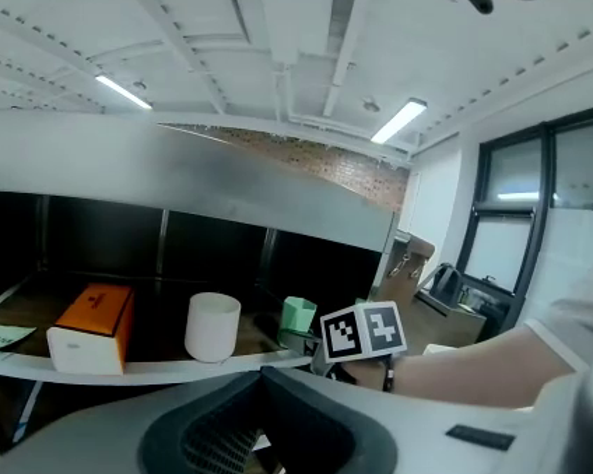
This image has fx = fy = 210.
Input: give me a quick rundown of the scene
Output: A wrist or gripper camera is looking at a shelf with a dark back, holding an orange and white box, a white cup-like container and a small green container. A person's arm reaches in from the right next to a cube with black and white markers. Behind are a white ceiling with strip lights, some brick wall and dark-framed windows.
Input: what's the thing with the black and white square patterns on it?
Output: It's a cube with fiducial markers on its faces, the kind used for visual tracking.
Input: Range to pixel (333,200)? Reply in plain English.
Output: That's 0.29 m.
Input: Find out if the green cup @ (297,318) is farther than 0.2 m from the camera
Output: yes
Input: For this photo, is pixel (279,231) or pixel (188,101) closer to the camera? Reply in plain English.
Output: Pixel (279,231) is in front.
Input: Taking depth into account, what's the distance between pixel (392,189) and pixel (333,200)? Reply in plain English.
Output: Looks like 3.95 m.
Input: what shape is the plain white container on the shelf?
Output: roughly cylindrical
